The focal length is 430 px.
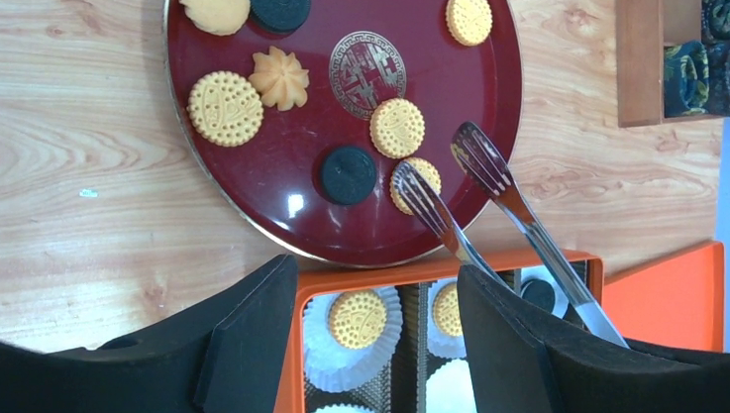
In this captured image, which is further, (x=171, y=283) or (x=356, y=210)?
(x=356, y=210)

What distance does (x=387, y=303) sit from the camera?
1.148 feet

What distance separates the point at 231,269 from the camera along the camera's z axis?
1.006ft

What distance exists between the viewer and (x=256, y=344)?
4.06 inches

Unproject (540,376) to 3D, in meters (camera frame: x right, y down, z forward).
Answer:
(0.030, 0.029, 0.070)

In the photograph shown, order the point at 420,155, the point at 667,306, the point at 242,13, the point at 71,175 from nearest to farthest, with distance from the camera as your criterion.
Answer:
the point at 71,175 < the point at 242,13 < the point at 420,155 < the point at 667,306

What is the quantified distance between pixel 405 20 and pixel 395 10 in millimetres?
12

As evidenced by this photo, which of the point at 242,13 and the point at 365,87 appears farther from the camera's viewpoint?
the point at 365,87

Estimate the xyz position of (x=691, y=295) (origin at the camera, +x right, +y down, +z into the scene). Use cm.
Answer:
(49.2, 13.4, 62.0)

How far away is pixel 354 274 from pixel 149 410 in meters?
0.262

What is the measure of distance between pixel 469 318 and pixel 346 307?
220mm

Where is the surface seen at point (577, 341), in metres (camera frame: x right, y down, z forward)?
(0.040, 0.026, 0.079)

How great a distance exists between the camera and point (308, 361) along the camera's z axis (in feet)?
1.062

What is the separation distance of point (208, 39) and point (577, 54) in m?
0.392

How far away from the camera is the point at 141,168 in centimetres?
27.7

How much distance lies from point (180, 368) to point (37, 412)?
2.3cm

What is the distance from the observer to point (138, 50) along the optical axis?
27.3 centimetres

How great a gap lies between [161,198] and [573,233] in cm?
42.6

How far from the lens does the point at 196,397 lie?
0.071 meters

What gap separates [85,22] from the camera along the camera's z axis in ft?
0.851

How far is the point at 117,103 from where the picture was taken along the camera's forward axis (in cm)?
26.9

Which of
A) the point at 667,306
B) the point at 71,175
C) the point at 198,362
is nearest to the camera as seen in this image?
the point at 198,362

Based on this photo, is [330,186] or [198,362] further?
[330,186]
